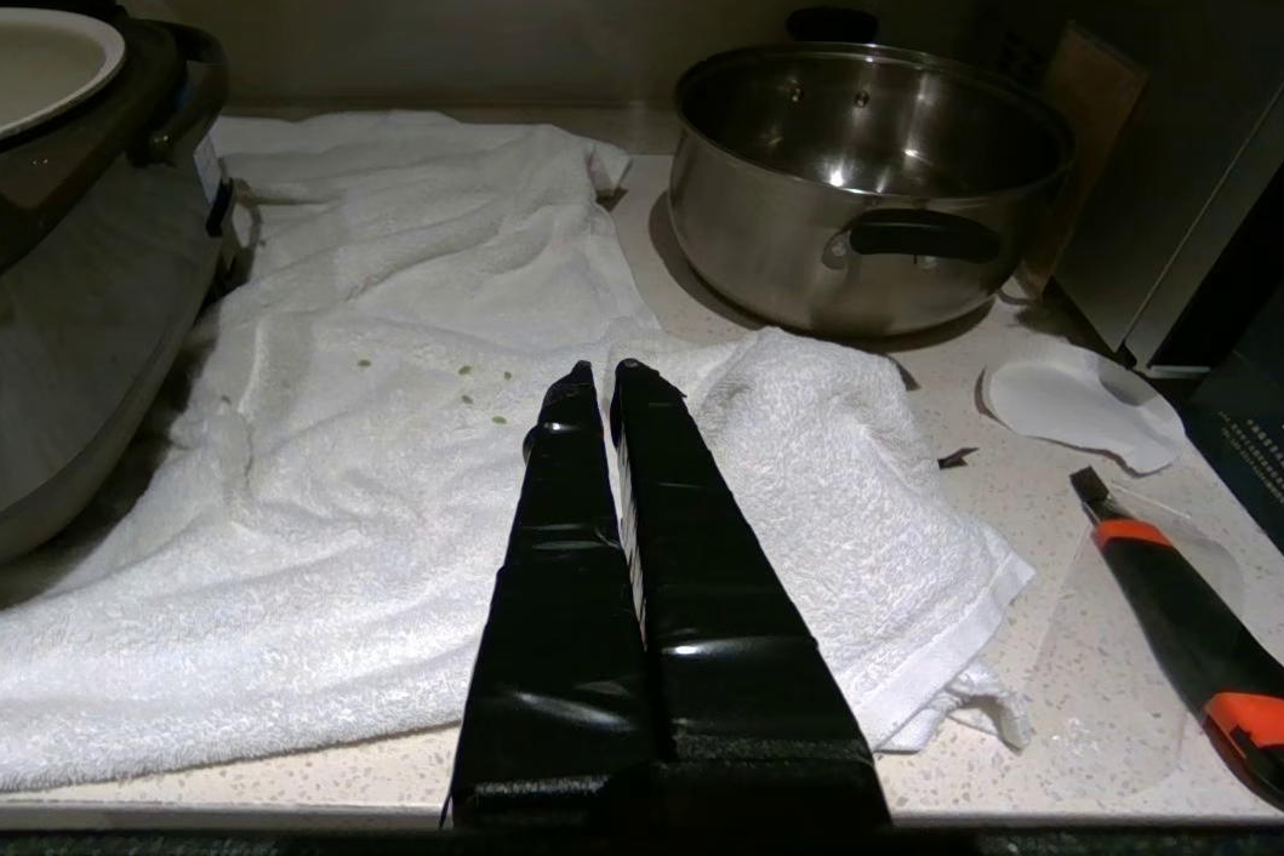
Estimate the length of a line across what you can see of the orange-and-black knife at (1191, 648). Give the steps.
Actual size ≈ 3.9 cm
Endpoints: (1166, 672), (1233, 611)
Size in the image = √((1233 − 1166)² + (672 − 611)²) = 91 px
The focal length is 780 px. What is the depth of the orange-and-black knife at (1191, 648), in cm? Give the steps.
Depth = focal length × actual size ÷ size in the image = 780 × 3.9 ÷ 91 = 33.4 cm
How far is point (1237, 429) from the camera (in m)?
0.418
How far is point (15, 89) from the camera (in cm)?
47.8
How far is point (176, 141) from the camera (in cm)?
38.2
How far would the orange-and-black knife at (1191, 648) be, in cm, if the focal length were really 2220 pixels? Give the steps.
Depth = focal length × actual size ÷ size in the image = 2220 × 3.9 ÷ 91 = 95.1 cm
